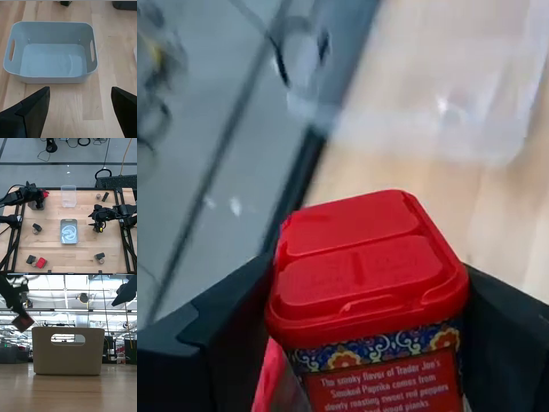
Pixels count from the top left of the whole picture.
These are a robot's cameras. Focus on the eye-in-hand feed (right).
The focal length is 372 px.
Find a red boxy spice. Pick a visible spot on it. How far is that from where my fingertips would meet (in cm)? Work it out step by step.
Where the fingertips would meet: at (356, 274), depth: about 11.0 cm
Red boxy spice: at (366, 269), depth: about 8.5 cm
Forward = object depth - fingertip depth = 8.5 - 11.0 = -2.5 cm
Right of the fingertips: about 0.0 cm
Down from the fingertips: about -0.5 cm
Distance = sqrt(forward^2 + right^2 + down^2) = sqrt((-2.5)^2 + 0.0^2 + (-0.5)^2) = 2.5 cm
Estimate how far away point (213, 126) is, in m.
1.82
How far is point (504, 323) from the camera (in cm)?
7.1
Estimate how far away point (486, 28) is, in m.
0.34
